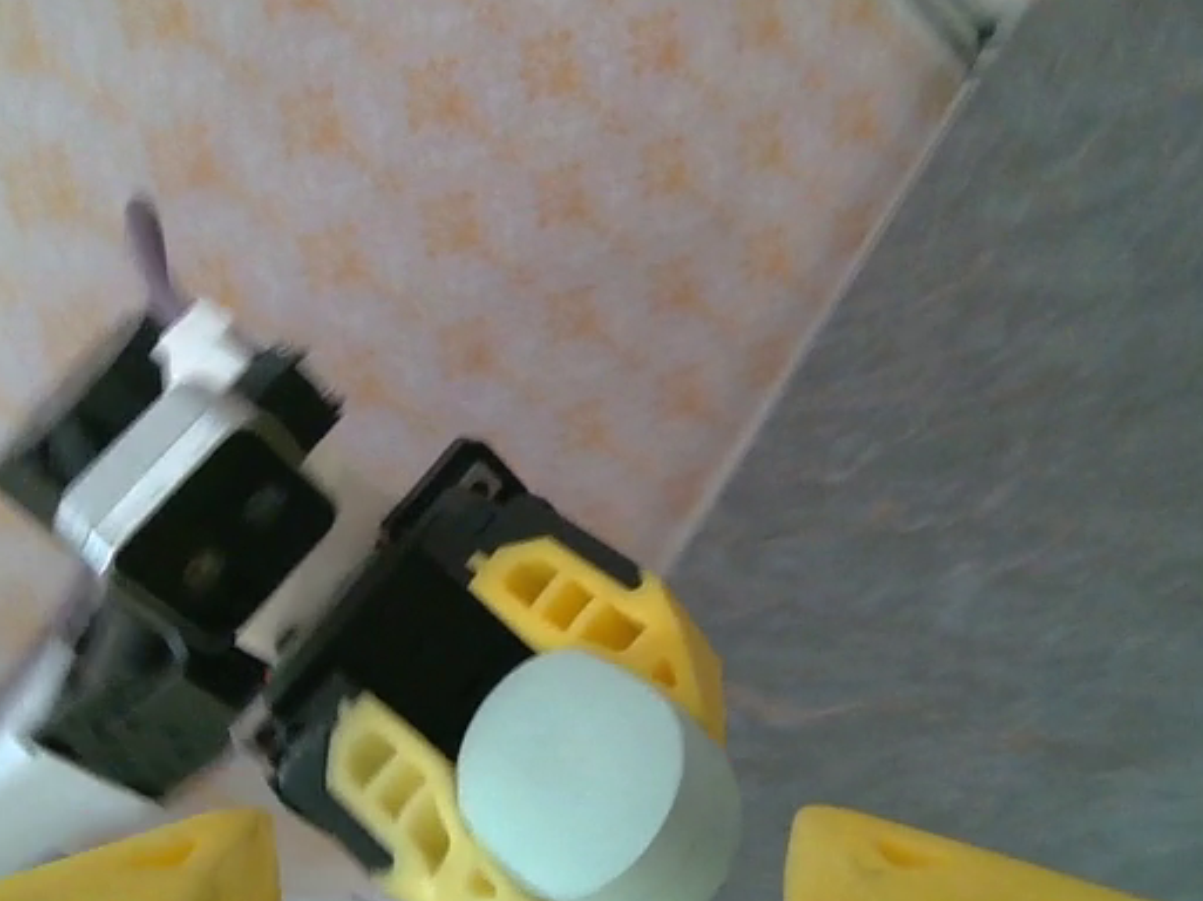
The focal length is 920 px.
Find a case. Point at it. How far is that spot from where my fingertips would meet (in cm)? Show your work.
Where the fingertips would meet: at (533, 851), depth ≈ 9.3 cm
Case: at (592, 796), depth ≈ 15.2 cm
Forward = object depth − fingertip depth = 15.2 − 9.3 = 5.9 cm
Right of the fingertips ≈ 1.0 cm
Down from the fingertips ≈ 1.3 cm
Straight-line distance = √(forward² + right² + down²) = √(5.9² + 1.0² + 1.3²) = 6.1 cm
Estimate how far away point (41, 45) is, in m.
0.59
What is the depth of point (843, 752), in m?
0.52
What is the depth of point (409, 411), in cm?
73.5
